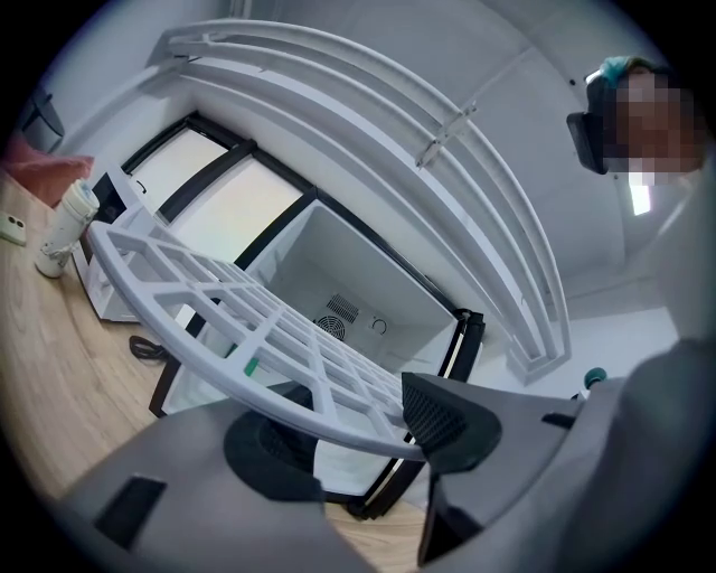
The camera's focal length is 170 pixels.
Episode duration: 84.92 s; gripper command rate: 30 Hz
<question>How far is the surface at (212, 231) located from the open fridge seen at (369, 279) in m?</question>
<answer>1.028</answer>
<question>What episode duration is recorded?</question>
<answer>84.92 s</answer>
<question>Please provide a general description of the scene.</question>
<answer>A wide-angle camera looks past a gripper with dark, textured fingertips at a pale wood-look surface and white surroundings. Several household items are visible, including a white bottle and a phone at the left, while curved-looking white rails run across the upper part of the view. A person whose face has been pixelated appears at the upper right.</answer>
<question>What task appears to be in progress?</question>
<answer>A white grid-like rack appears to be being removed from or placed into an open white compartment.</answer>
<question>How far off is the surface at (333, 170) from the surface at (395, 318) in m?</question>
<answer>0.888</answer>
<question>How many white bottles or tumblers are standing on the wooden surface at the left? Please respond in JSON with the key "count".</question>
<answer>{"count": 1}</answer>
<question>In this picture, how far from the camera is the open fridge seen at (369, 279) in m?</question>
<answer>0.374</answer>
